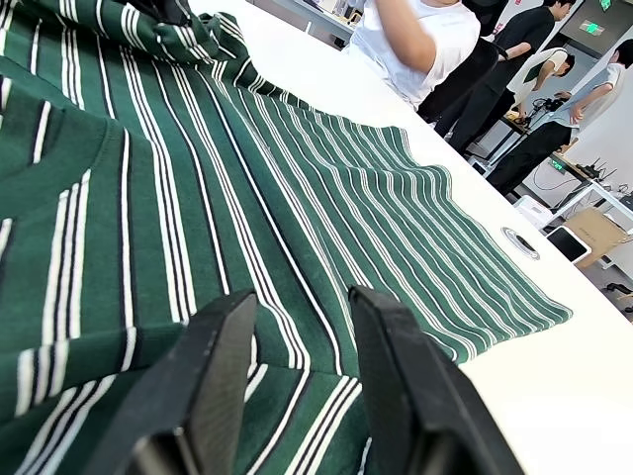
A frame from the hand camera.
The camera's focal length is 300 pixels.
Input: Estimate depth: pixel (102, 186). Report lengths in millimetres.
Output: About 138 mm
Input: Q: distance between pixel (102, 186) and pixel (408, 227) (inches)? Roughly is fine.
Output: About 10 in
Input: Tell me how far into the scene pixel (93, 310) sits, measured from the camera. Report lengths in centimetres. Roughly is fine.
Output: About 11 cm
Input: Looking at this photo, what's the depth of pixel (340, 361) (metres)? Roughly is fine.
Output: About 0.14 m
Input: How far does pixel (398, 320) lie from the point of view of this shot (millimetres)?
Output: About 74 mm
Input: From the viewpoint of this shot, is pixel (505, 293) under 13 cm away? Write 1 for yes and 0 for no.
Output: 0
